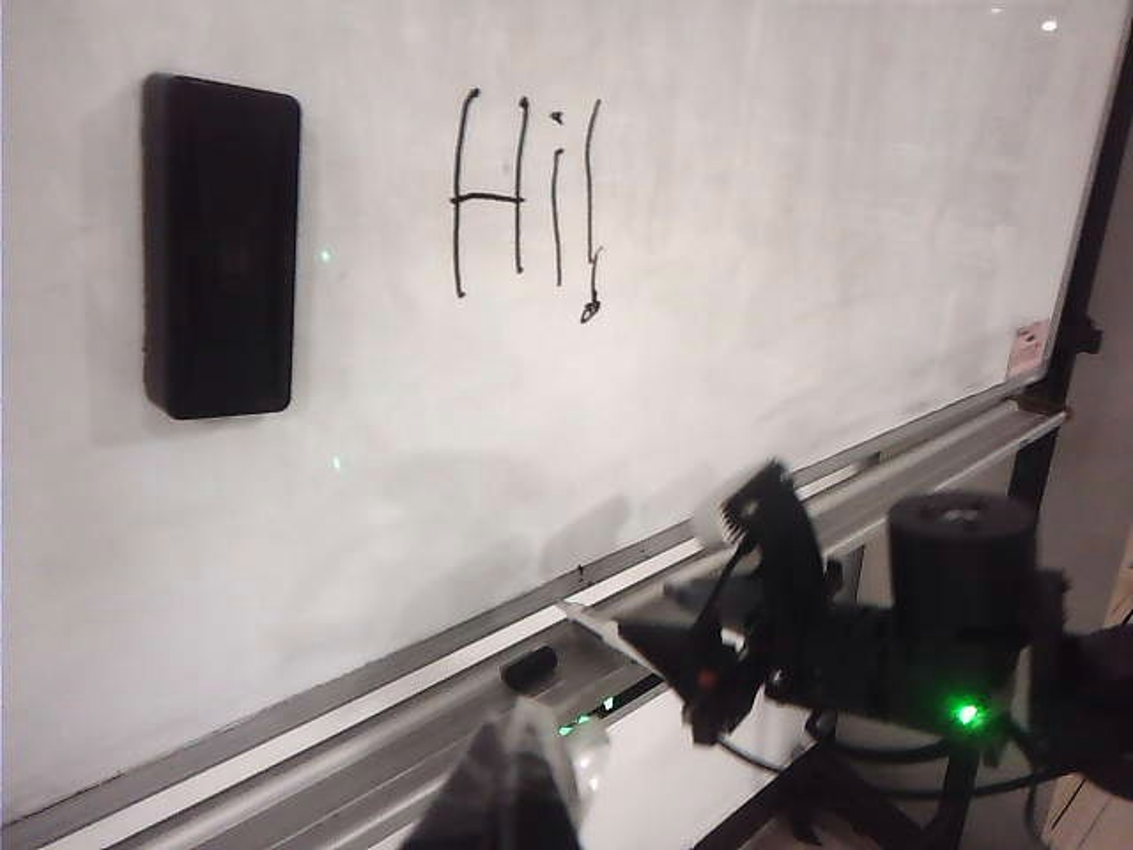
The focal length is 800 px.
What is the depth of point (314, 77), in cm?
32.7
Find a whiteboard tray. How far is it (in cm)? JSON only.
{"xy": [921, 466], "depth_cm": 81.2}
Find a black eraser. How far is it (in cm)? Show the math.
Position in the image: (222, 247)
Opposite edges: (220, 82), (220, 417)
Apparent span = 417 - 82 = 335 px
Physical span ≈ 12.5 cm
Depth = focal length × physical span / apparent span = 800 × 12.5 / 335 = 29.9 cm
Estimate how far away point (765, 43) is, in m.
0.503
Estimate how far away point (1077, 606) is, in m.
1.079
